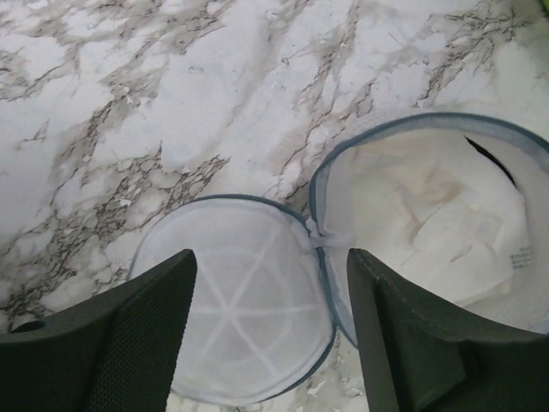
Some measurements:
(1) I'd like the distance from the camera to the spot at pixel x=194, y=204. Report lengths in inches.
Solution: 11.0 in
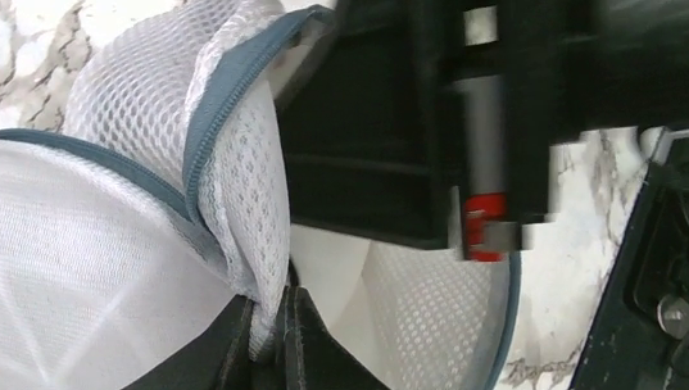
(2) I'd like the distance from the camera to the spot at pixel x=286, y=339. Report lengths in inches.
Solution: 4.0 in
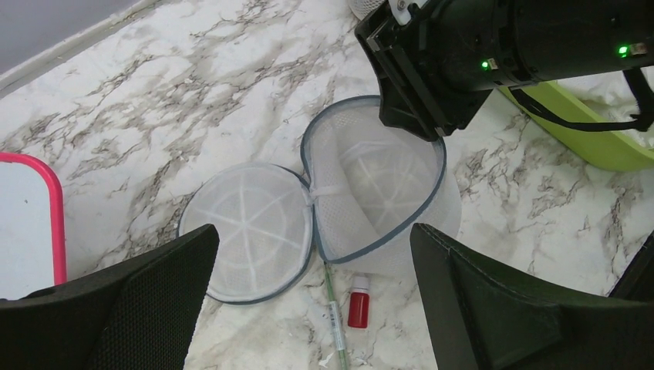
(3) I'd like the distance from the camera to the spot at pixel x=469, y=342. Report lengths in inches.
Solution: 3.5 in
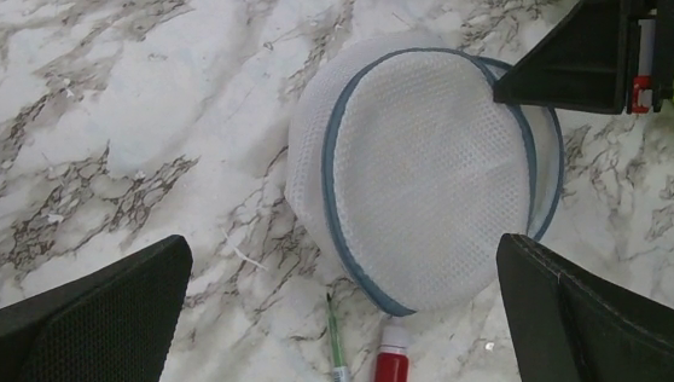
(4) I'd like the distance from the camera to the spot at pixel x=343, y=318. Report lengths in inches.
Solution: 13.3 in
